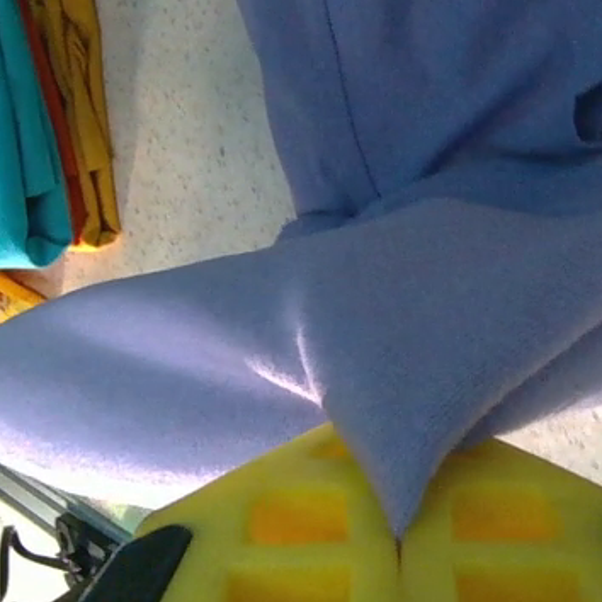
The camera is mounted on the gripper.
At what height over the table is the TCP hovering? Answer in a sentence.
The tool tip's height over the table is 16.6 cm.
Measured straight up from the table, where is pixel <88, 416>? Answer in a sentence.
Pixel <88, 416> is 15.9 cm above the table.
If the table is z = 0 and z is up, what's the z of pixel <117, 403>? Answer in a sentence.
Measured up from the table, pixel <117, 403> is at 15.6 cm.
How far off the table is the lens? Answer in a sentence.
The lens's height over the table is 23.4 cm.
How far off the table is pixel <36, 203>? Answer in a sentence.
Pixel <36, 203> is 4.5 cm above the table.
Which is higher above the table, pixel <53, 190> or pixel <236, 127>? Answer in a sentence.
Of pixel <53, 190> and pixel <236, 127>, pixel <53, 190> is higher.
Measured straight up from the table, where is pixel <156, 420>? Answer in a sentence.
Pixel <156, 420> is 15.5 cm above the table.
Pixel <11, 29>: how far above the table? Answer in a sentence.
Pixel <11, 29> is 4.7 cm above the table.
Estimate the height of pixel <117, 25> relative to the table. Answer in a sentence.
Relative to the table, the height of pixel <117, 25> is 0.0 cm.
